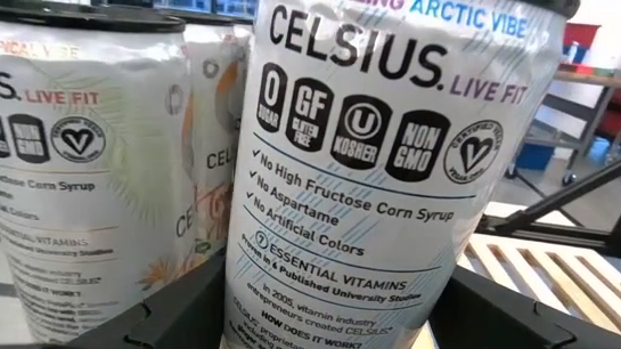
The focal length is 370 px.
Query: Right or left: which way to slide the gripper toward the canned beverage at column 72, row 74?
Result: left
